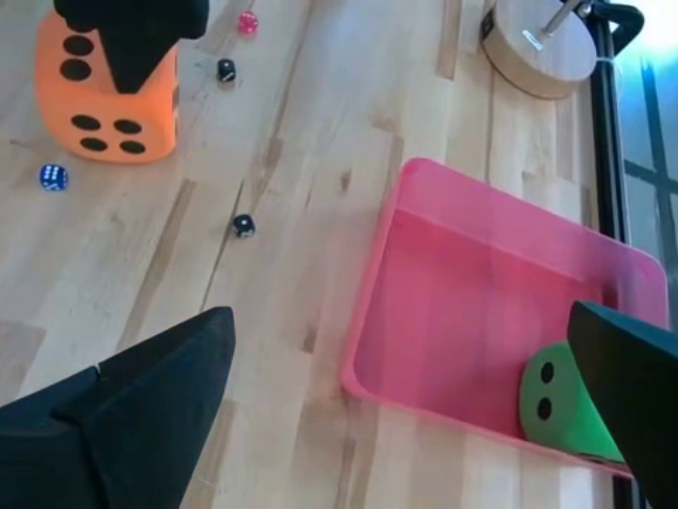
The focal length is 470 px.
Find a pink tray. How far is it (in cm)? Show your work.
Position in the image: (482, 267)
Edges: (477, 432), (546, 211)
Size in pixels = √((546 − 477)² + (432 − 211)²) = 232 px
Actual size ≈ 19.0 cm
Depth = focal length × actual size / size in pixels = 470 × 19.0 / 232 = 38.5 cm
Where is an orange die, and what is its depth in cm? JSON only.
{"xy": [112, 126], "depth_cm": 31.0}
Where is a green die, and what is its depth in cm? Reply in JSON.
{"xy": [564, 426], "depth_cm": 32.6}
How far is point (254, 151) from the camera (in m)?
0.395
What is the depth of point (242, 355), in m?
0.333
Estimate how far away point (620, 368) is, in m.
0.089
